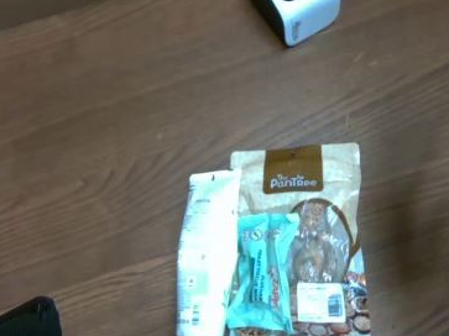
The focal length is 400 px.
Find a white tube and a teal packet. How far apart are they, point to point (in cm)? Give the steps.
White tube: at (207, 245), depth ≈ 44.6 cm
Teal packet: at (259, 309), depth ≈ 42.1 cm
Offset in the image plane ≈ 8.6 cm
Depth offset = 44.6 - 42.1 = 2.5 cm
Distance = √(offset in the image plane² + depth offset²) = √(8.6² + 2.5²) = 9.0 cm
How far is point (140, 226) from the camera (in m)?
0.488
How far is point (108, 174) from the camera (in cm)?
50.7
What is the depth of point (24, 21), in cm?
57.1
